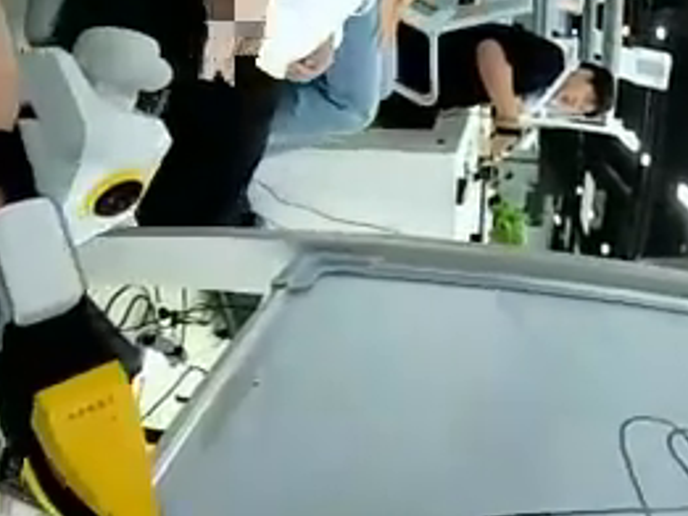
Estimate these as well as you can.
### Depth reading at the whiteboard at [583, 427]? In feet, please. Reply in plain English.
The depth is 0.6 ft.

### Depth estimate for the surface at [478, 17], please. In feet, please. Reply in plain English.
That's 6.5 ft.

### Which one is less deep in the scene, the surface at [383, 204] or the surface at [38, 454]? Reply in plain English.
The nearer one is the surface at [38, 454].

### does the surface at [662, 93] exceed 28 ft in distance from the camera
nope

